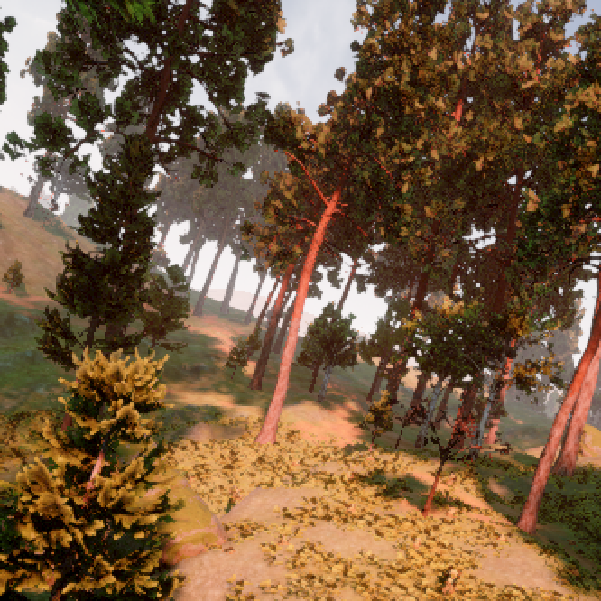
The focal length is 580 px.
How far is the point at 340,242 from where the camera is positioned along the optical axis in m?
50.5

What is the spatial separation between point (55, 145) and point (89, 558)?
26.1 meters

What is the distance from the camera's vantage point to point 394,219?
35.3m

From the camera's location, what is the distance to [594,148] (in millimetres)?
21441

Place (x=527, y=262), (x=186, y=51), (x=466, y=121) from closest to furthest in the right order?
(x=527, y=262) → (x=186, y=51) → (x=466, y=121)

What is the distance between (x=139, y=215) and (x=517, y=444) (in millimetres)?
46254

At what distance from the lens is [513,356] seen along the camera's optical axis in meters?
35.2

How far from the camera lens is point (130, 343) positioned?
32284mm

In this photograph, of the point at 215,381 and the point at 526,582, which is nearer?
the point at 526,582

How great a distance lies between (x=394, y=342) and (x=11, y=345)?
34.3 m

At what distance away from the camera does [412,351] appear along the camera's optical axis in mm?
40033

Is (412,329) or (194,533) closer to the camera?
(194,533)

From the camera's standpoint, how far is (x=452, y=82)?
1427 inches

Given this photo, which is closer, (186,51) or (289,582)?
(289,582)

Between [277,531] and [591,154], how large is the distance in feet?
58.8

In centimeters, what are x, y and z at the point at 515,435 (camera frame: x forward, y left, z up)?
(6484, -2582, -1623)

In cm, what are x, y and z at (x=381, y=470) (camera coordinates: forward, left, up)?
(2769, -412, -857)

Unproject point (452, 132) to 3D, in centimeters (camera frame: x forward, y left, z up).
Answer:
(4469, -1152, 1202)

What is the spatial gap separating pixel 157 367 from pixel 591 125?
66.7ft

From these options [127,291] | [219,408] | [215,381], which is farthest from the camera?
[215,381]

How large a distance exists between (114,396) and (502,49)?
45.3 metres

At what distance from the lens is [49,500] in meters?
11.2

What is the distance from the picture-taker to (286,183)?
53.7 m
